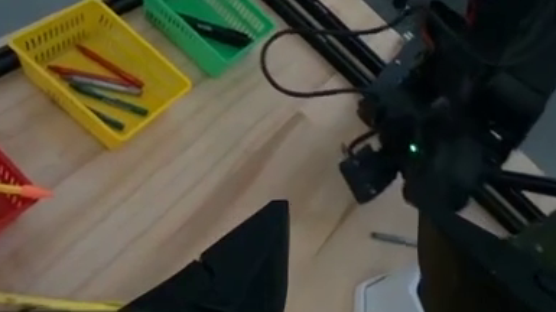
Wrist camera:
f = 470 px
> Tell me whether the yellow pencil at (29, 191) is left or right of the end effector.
left
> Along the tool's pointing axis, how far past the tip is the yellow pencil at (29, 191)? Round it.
The yellow pencil at (29, 191): 0.26 m.
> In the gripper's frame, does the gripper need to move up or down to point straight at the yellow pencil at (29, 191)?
Move the gripper down.
